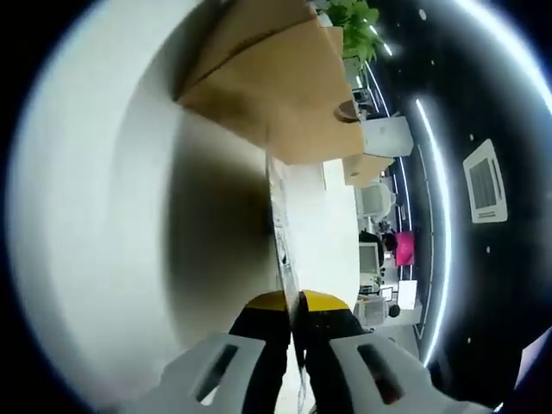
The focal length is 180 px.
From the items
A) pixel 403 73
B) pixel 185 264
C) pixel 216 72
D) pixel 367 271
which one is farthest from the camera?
pixel 403 73

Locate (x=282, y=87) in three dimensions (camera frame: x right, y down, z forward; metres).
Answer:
(-0.004, -0.065, 0.081)

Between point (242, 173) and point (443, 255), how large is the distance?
14.054ft

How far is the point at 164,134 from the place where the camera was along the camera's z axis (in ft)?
0.244

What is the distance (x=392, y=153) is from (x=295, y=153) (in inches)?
189.19

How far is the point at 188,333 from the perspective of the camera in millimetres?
72

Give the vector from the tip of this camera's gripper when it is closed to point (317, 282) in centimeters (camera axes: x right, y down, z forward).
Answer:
(3.0, 5.5, 13.4)

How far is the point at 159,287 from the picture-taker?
0.213 ft

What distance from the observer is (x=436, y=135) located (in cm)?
242.7

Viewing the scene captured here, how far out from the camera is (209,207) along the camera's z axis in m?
0.103

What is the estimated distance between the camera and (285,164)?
0.658 ft

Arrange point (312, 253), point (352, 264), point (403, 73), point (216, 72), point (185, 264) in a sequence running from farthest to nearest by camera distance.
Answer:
point (403, 73) > point (352, 264) > point (312, 253) > point (185, 264) > point (216, 72)

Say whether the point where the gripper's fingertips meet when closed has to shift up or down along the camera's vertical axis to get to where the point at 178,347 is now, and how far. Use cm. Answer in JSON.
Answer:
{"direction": "down", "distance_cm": 1.9}

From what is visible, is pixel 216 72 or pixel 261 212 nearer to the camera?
pixel 216 72

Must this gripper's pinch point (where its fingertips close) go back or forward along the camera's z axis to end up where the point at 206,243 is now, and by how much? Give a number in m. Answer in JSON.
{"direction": "back", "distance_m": 0.030}

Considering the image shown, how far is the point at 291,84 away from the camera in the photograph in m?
0.079

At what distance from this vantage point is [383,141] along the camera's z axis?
401.5 centimetres

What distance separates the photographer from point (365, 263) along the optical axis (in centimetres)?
210.2

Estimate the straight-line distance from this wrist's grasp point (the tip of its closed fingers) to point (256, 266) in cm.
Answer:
4.1

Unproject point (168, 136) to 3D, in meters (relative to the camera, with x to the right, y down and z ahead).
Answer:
(-0.067, -0.040, 0.077)

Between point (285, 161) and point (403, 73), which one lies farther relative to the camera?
point (403, 73)

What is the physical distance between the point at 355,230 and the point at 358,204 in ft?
5.845

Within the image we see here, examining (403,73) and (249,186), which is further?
(403,73)

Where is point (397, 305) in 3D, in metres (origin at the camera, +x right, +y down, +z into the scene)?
(1.656, 1.488, 2.183)

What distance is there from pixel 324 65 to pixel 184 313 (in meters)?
0.145

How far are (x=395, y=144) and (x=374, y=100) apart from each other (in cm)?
142.6

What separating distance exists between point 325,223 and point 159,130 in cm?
29.5
